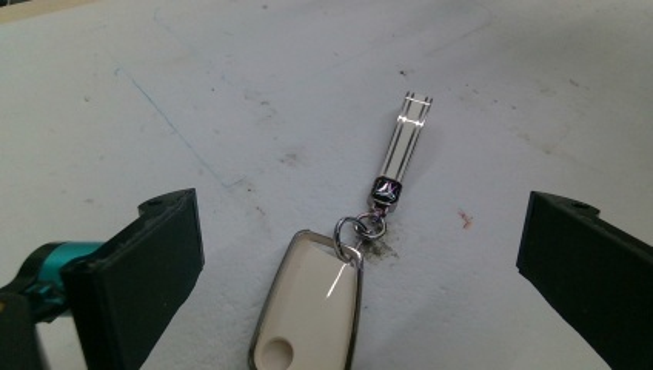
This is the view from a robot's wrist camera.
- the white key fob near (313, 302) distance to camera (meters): 0.140
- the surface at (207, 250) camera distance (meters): 0.165
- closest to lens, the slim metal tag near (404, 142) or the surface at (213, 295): surface at (213, 295)
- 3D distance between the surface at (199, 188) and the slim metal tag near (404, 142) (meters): 0.123
